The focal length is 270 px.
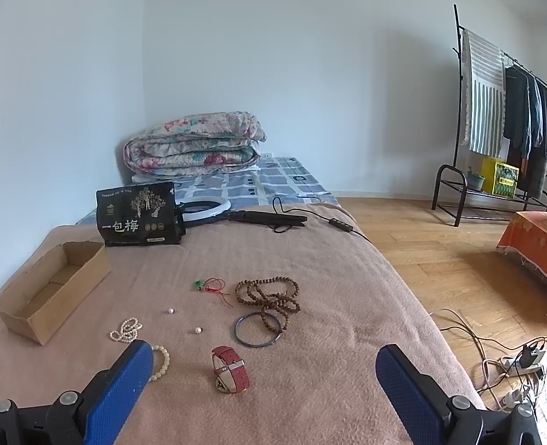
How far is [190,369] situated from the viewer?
29.9 cm

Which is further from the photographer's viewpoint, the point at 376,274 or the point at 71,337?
the point at 376,274

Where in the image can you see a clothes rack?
(457, 105)

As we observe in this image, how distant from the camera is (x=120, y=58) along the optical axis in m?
1.169

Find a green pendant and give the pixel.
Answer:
[211,285]

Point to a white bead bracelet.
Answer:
(127,329)

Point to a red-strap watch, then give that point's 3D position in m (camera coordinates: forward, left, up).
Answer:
(232,369), at (0.256, 0.044, -0.156)

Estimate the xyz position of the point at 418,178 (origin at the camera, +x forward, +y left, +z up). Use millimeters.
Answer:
(2027, -1212, 407)

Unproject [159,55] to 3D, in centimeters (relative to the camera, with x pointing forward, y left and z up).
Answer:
(149.1, 74.9, 119.0)

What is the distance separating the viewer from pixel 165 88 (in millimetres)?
1594

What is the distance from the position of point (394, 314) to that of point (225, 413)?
30.3cm

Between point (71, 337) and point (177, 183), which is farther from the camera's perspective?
point (177, 183)

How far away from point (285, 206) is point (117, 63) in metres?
1.302

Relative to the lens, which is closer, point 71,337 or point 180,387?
point 180,387

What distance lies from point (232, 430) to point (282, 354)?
12.8 centimetres

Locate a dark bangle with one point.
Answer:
(257, 330)

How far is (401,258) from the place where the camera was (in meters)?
1.225

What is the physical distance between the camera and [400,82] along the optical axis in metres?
1.710

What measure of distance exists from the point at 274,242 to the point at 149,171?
100.0 centimetres

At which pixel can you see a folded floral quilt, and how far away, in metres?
(194, 143), 1.320 metres

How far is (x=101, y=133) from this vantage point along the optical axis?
1.074m

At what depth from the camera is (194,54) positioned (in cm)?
152.8

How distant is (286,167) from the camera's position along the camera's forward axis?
4.968 ft
